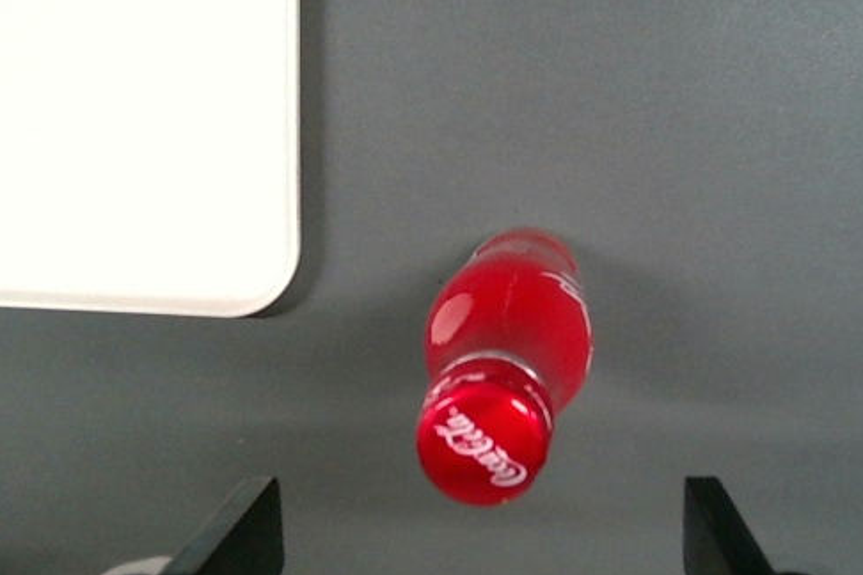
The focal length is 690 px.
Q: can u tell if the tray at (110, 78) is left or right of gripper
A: Left, that's it.
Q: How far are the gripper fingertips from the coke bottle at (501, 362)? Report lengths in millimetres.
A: Distance is 32 millimetres.
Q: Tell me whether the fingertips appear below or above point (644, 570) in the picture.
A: The fingertips appear above point (644, 570) in the picture.
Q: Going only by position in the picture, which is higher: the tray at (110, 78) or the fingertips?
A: The tray at (110, 78) is higher in the picture.
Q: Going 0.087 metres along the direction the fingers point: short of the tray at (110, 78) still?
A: Yes
